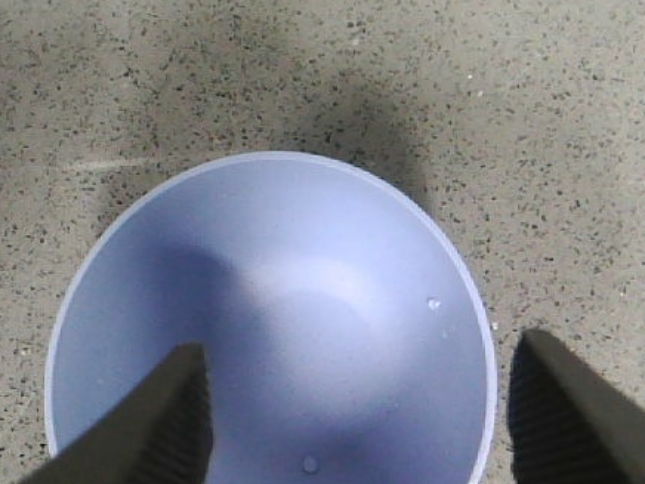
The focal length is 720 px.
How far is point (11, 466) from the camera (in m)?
0.311
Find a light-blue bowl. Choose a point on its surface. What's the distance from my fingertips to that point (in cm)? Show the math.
Where the fingertips would meet: pixel (368, 391), depth: about 11.7 cm
Light-blue bowl: pixel (333, 307), depth: about 29.6 cm
Forward = object depth - fingertip depth = 29.6 - 11.7 = 17.9 cm
Right of the fingertips: about -1.3 cm
Down from the fingertips: about 1.4 cm
Distance = sqrt(forward^2 + right^2 + down^2) = sqrt(17.9^2 + (-1.3)^2 + 1.4^2) = 18.0 cm
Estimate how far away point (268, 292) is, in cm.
30.4
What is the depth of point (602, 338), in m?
0.293
